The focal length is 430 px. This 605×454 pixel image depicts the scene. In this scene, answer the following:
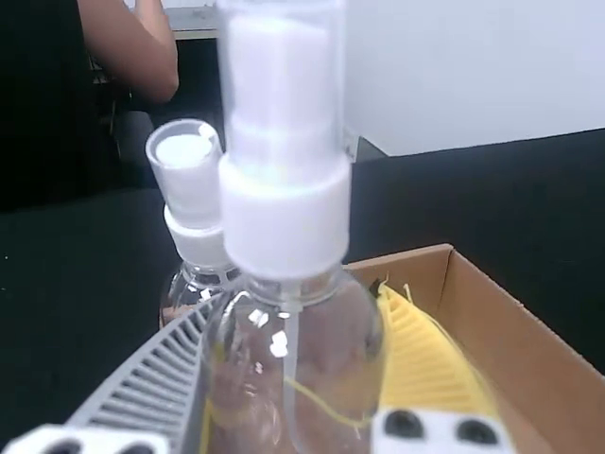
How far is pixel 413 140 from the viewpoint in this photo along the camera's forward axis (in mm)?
1103

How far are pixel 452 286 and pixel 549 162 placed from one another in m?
0.35

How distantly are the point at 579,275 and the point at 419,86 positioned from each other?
0.80 m

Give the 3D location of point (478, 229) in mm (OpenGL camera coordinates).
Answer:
(165, -7, -381)

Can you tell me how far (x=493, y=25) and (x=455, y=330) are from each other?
0.74m

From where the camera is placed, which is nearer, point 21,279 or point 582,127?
point 21,279

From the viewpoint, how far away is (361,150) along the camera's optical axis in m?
1.37

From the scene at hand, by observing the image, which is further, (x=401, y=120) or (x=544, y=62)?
(x=401, y=120)

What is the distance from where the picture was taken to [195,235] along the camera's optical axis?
122mm

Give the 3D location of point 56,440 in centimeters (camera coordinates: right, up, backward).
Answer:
(-3.8, -3.6, -7.0)

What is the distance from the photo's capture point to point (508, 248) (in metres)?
0.36

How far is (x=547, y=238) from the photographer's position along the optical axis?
36.8 centimetres

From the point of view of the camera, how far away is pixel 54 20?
523 mm

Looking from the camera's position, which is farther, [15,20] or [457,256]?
[15,20]

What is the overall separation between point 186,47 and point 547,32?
1260 mm

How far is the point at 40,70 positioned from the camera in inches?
20.98

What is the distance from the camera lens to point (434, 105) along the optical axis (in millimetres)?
997
